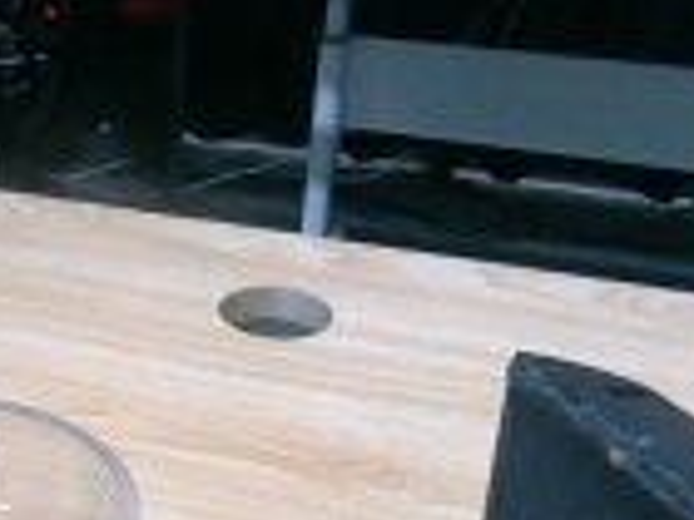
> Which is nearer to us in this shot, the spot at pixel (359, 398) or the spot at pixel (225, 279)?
The spot at pixel (359, 398).
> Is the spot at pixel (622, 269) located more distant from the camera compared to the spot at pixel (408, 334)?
Yes.
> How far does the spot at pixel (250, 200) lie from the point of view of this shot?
212.1 cm.
